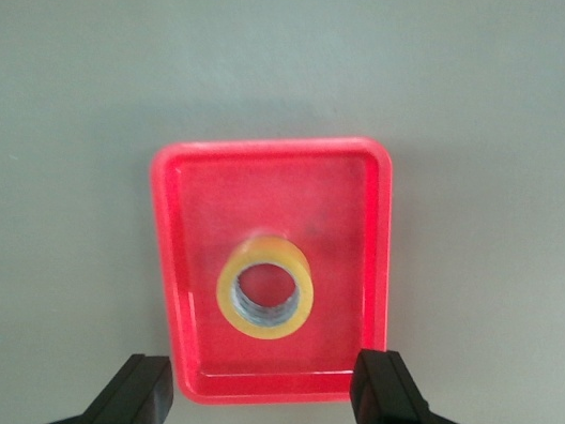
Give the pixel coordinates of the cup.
No cup in view, so I can't say.
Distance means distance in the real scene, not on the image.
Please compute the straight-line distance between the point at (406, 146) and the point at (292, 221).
0.156 m
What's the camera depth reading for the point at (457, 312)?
0.518 m
